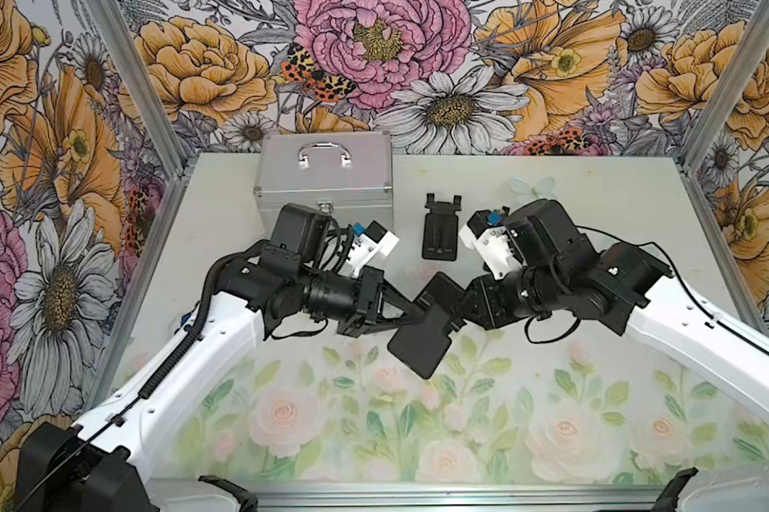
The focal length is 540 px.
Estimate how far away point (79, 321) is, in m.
0.918
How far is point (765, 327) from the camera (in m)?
1.028
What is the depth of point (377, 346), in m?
0.947
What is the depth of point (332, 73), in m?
1.101
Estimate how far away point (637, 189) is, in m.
1.203
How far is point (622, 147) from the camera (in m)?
1.268
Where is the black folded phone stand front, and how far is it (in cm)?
(441, 226), 102.9 cm
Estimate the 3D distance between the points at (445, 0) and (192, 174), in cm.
67.8
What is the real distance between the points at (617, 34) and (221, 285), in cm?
86.9
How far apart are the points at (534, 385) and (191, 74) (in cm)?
89.0
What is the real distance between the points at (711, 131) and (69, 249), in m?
1.286
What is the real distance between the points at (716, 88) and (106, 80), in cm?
121.4
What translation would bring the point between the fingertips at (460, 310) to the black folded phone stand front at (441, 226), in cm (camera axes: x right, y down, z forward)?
-1.2, -10.8, 27.4
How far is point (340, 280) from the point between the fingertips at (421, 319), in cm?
12.2
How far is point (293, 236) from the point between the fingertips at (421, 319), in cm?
20.7
